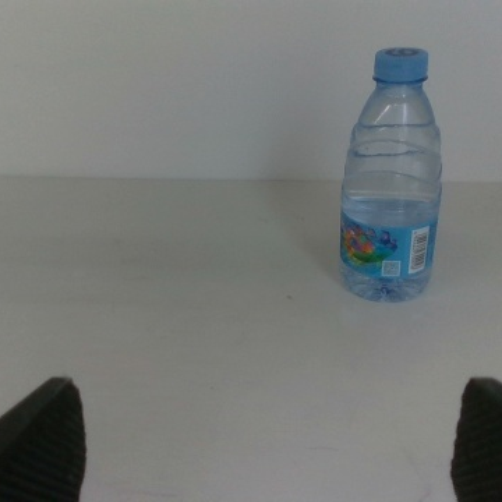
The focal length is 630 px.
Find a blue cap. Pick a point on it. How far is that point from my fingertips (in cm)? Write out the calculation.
Where the fingertips would meet: pixel (273, 417), depth ≈ 11.9 cm
Blue cap: pixel (400, 62), depth ≈ 37.4 cm
Ahead = object depth − fingertip depth = 37.4 − 11.9 = 25.5 cm
Right of the fingertips ≈ 8.9 cm
Down from the fingertips ≈ -14.2 cm
Distance = √(ahead² + right² + down²) = √(25.5² + 8.9² + (-14.2)²) = 30.5 cm
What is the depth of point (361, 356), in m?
0.40
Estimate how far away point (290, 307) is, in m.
0.45
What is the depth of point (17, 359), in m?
0.41
